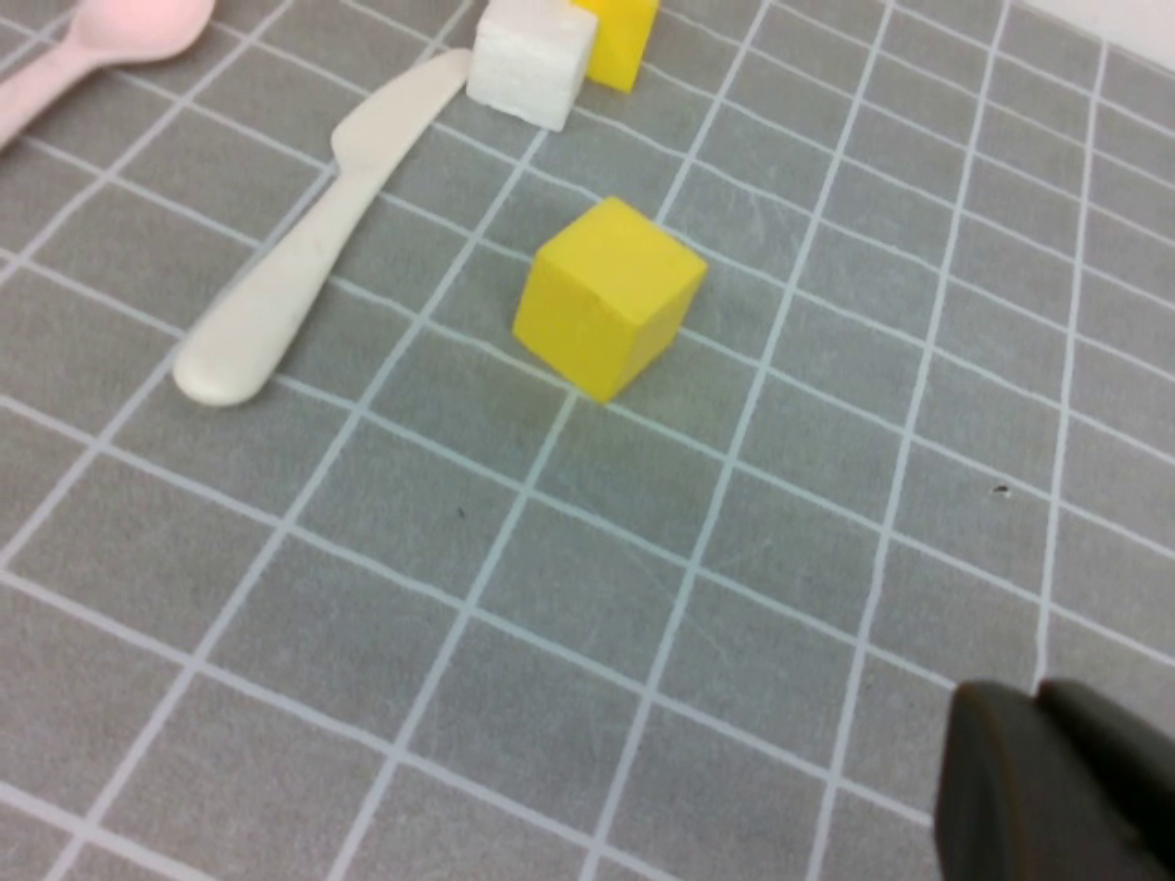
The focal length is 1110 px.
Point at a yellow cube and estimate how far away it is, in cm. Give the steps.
Pixel: (612, 301)
Edge pixels: (553, 367), (655, 226)
Span in the image = sqrt((655 - 553)**2 + (367 - 226)**2) = 174 px
Real span ~ 4.8 cm
Distance = focal length * real span / span in the image = 1110 * 4.8 / 174 = 30.6 cm
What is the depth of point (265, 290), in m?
0.298
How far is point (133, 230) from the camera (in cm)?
30.9
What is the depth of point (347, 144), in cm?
34.5
